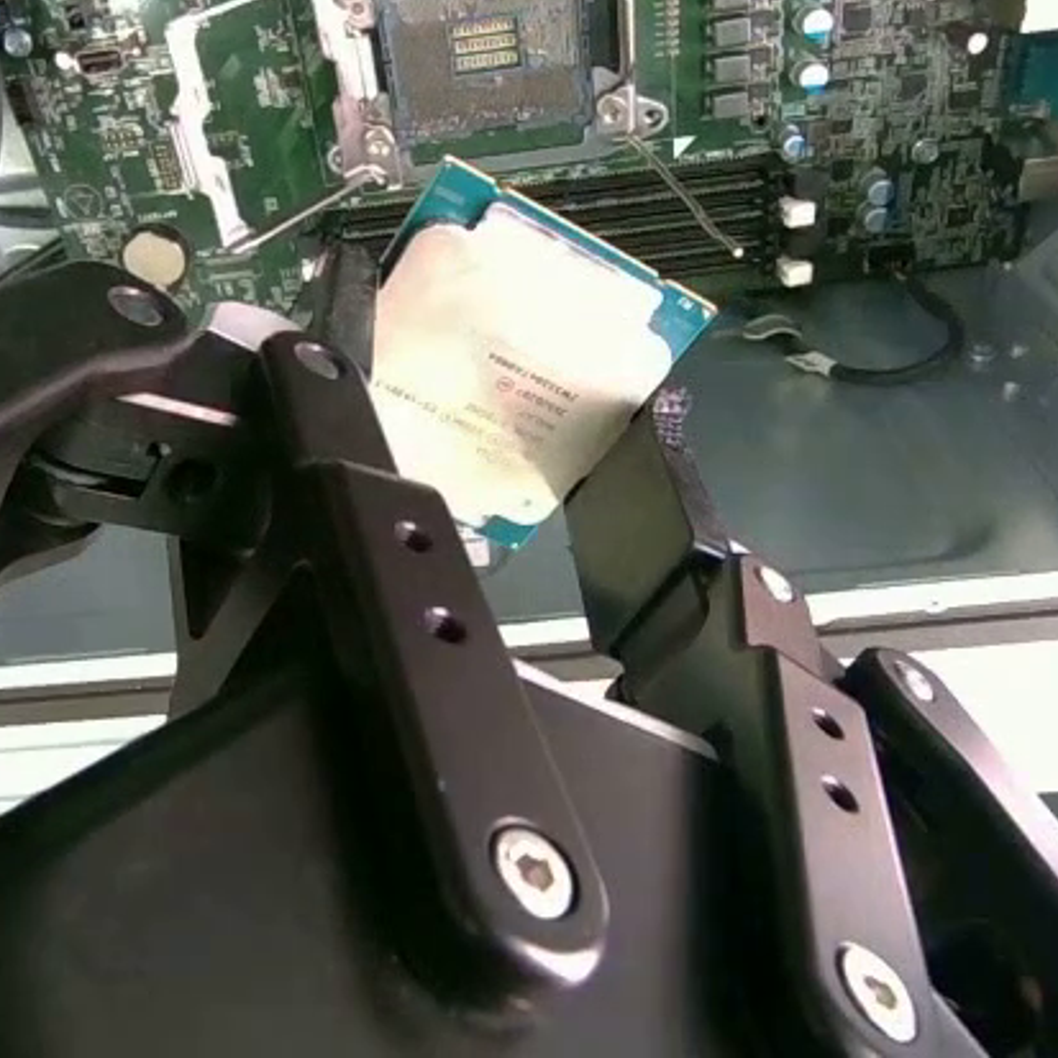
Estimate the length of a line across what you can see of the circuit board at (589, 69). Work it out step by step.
Actual span ≈ 29.3 cm
Edge pixels: (8, 69), (1015, 69)
Apparent span = 1015 - 8 = 1007 px
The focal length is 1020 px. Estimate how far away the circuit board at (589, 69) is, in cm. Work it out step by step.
Depth = focal length * actual span / apparent span = 1020 * 29.3 / 1007 = 29.7 cm
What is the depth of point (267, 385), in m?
0.10
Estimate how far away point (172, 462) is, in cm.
10.3
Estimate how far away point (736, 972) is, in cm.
7.2
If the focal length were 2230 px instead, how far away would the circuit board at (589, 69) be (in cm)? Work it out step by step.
Depth = focal length * actual span / apparent span = 2230 * 29.3 / 1007 = 64.9 cm
